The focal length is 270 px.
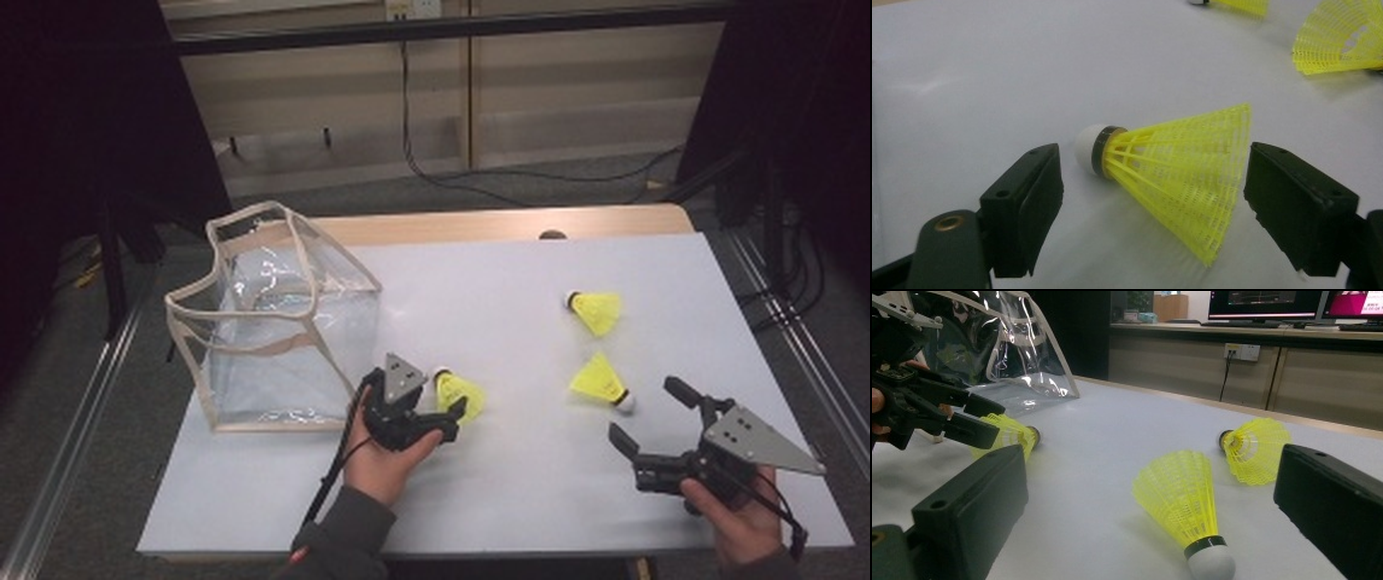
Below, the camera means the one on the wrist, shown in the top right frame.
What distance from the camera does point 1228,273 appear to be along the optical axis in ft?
0.39

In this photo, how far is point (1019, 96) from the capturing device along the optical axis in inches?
7.39

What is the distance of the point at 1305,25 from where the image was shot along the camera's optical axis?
22.5 centimetres

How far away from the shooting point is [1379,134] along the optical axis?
17.7 cm

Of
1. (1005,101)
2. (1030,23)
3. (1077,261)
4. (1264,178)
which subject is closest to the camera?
(1264,178)

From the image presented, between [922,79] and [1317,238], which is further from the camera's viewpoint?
[922,79]

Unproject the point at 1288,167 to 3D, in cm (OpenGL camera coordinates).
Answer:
(4.6, -0.7, -7.7)

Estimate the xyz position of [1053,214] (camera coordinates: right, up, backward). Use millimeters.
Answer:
(-25, -24, -91)

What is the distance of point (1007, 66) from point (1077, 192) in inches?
5.05

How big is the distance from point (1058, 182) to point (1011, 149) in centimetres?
7.6

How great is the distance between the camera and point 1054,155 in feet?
0.30

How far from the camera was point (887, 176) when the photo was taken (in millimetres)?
143

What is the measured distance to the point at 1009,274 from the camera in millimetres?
70

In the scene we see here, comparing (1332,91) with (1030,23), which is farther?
(1030,23)

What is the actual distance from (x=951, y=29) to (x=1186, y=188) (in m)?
0.26

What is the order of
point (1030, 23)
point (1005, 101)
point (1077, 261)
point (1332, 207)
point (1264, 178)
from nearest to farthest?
point (1332, 207) → point (1264, 178) → point (1077, 261) → point (1005, 101) → point (1030, 23)

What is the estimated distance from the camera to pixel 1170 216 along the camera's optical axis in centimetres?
10.6

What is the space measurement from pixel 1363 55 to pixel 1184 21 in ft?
0.49

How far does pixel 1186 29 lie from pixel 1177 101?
4.21 inches

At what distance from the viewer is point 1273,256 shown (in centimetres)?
12.3

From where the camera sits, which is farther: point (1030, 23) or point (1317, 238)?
point (1030, 23)

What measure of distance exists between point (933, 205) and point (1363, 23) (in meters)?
0.30

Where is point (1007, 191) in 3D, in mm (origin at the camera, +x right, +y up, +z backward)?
(-31, -12, -69)
